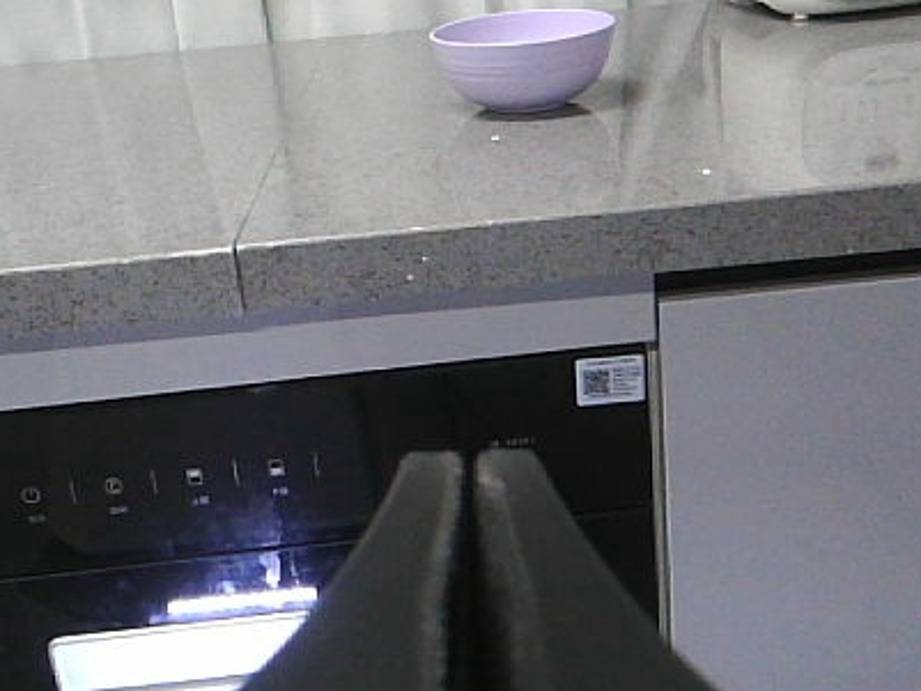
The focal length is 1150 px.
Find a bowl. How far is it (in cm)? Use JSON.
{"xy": [511, 58], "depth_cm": 77.7}
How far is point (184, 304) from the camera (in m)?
0.622
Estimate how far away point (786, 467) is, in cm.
69.2
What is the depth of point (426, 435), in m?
0.680
